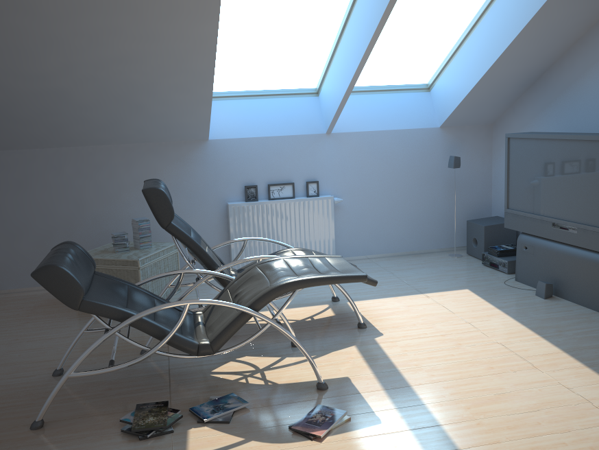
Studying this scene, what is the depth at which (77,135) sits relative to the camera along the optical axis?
6084mm

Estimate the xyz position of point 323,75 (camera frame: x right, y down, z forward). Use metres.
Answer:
(0.27, -1.65, 6.72)

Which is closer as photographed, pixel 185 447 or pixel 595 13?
pixel 185 447

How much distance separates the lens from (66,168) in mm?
6324

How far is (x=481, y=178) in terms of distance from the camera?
7.42 m

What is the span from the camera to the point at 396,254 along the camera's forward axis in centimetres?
733

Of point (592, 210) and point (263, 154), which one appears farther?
point (263, 154)

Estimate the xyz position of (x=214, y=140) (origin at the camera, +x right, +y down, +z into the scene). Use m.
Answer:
(-0.93, -0.93, 6.62)

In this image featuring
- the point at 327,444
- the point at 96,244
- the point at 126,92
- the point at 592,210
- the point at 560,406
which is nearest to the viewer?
the point at 327,444

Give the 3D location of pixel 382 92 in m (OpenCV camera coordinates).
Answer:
(0.98, -1.58, 7.23)

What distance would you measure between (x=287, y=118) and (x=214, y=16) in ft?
7.69

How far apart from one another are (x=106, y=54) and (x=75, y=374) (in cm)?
264

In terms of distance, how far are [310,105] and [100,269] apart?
9.84ft

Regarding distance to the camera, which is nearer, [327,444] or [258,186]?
[327,444]

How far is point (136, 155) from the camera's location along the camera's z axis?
6.46m

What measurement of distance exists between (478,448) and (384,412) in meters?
0.59

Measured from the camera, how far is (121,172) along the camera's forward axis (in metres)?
6.46

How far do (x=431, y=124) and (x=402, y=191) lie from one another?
2.79 ft

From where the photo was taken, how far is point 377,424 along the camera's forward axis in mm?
3416

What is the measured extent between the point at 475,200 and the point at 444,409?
170 inches

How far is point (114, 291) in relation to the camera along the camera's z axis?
3.98 meters

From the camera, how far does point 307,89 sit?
277 inches

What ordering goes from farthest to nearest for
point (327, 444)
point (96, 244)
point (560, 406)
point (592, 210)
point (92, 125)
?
point (96, 244) > point (92, 125) > point (592, 210) > point (560, 406) > point (327, 444)
